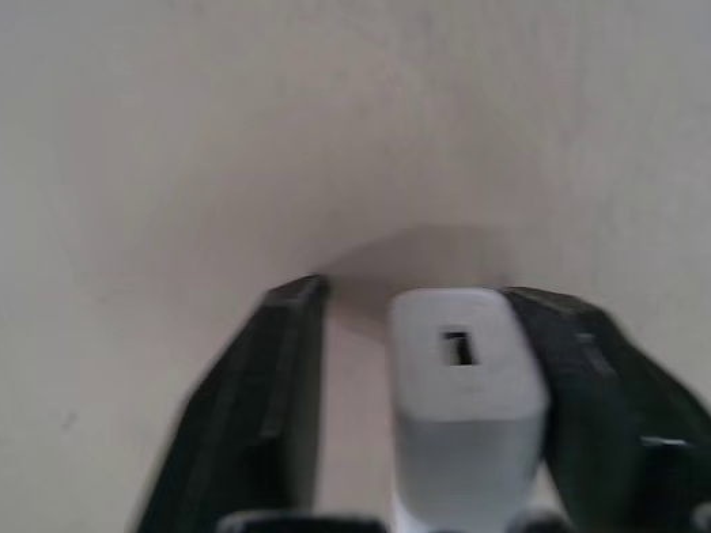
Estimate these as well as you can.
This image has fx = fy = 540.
<question>Find the depth of point (282,346).</question>
<answer>3.0 in</answer>
<question>Estimate how far from the lens point (466,154) is.</question>
<answer>3.7 in</answer>
<question>From where this photo was taken, how far away is the white charger at (468,371)?</question>
<answer>3.2 in</answer>
<question>Please determine how far apart point (371,174) and the white charger at (468,371) are.</question>
<answer>1.5 in</answer>
<question>For this image, is point (602,184) less than 9 in away from the camera?</question>
<answer>Yes</answer>
<question>Between point (623,30) and point (466,154), how far is it?</question>
<answer>1.3 in</answer>
<question>From where this photo was taken, how far away is point (623,30)?</question>
<answer>3.3 in</answer>
<question>How far does point (371,174) lie from the point of view of this shot?</question>
<answer>3.8 in</answer>
